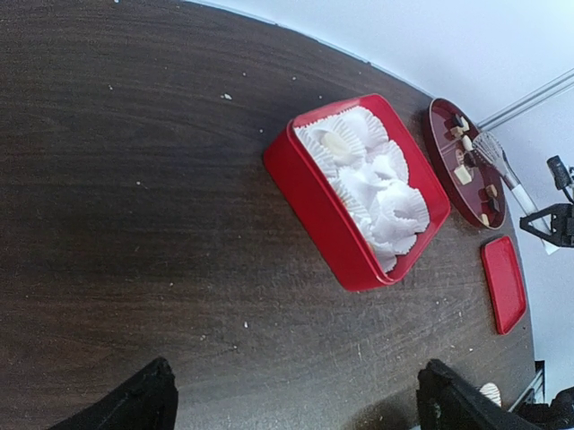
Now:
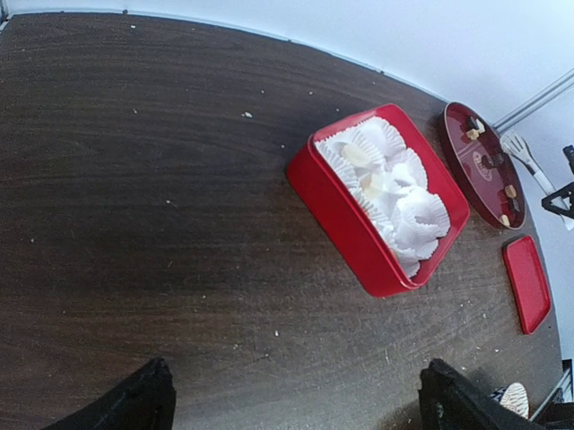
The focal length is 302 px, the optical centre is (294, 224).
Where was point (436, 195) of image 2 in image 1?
[416, 190]
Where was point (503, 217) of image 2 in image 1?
[483, 216]
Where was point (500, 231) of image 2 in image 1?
[479, 230]
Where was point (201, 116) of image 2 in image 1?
[178, 95]
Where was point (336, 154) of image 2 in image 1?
[316, 142]
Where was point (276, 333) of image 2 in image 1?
[245, 325]
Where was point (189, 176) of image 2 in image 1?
[162, 157]
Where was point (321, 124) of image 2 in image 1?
[302, 110]
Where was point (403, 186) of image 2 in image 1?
[383, 179]
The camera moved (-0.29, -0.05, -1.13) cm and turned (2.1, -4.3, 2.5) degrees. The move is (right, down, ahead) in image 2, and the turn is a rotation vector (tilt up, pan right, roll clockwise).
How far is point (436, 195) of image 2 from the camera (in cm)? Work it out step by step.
Match in image 1: (416, 190)
Lens distortion: too large to triangulate
Estimated depth ~ 38.8 cm
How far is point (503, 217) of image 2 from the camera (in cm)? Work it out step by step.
Match in image 1: (483, 216)
Lens distortion: too large to triangulate
Estimated depth ~ 50.4 cm
